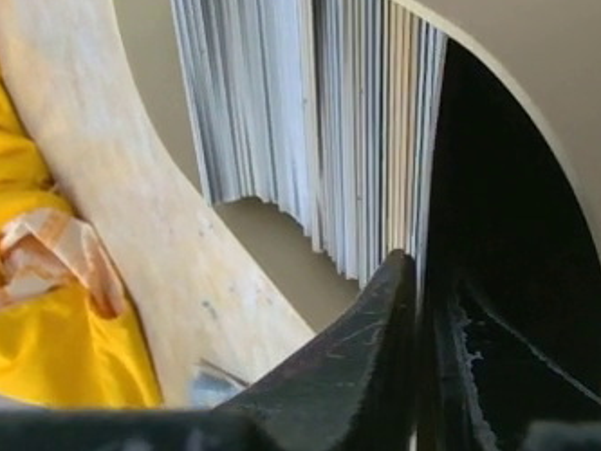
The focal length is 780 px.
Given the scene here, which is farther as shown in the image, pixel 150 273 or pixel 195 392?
pixel 150 273

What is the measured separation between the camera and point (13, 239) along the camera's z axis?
75.8cm

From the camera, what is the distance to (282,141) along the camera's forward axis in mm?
190

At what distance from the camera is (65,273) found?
29.81 inches

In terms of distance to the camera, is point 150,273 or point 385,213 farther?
point 150,273

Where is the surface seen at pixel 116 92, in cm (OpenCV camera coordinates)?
(-10.4, -7.8, 47.3)

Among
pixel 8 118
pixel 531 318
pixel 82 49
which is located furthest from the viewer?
pixel 8 118

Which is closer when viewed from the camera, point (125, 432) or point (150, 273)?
point (125, 432)

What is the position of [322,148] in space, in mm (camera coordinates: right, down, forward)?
(5, -17, 176)

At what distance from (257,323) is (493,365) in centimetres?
31.0

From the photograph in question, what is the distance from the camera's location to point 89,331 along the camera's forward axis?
30.79 inches

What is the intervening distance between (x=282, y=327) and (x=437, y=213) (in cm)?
22.9

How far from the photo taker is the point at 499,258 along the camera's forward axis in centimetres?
14.6

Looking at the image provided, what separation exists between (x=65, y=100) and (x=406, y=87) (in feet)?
1.712

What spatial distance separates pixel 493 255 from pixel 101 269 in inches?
24.65

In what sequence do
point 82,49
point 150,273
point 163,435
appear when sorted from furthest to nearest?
point 150,273 → point 82,49 → point 163,435

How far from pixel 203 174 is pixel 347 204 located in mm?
56

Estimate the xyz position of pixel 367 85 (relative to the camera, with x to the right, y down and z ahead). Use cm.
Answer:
(1.3, -2.7, 14.9)

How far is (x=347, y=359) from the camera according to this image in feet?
0.304

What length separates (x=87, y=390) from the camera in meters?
0.805

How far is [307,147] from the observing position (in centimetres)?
18.0

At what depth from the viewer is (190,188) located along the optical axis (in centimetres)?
41.1

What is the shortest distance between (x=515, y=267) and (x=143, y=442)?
12.0 cm
